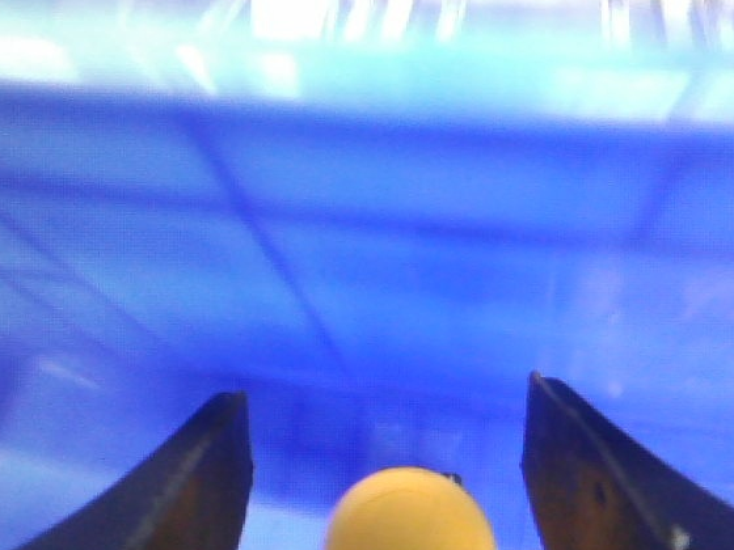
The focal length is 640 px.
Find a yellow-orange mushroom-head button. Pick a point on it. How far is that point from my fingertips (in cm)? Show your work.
Where the fingertips would meet: pixel (386, 433), depth ≈ 11.7 cm
Yellow-orange mushroom-head button: pixel (408, 528), depth ≈ 14.1 cm
Forward = object depth − fingertip depth = 14.1 − 11.7 = 2.4 cm
Right of the fingertips ≈ 0.5 cm
Down from the fingertips ≈ 2.7 cm
Straight-line distance = √(forward² + right² + down²) = √(2.4² + 0.5² + 2.7²) = 3.6 cm
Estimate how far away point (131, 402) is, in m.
0.237
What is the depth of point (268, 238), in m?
0.127
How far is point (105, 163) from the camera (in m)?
0.112
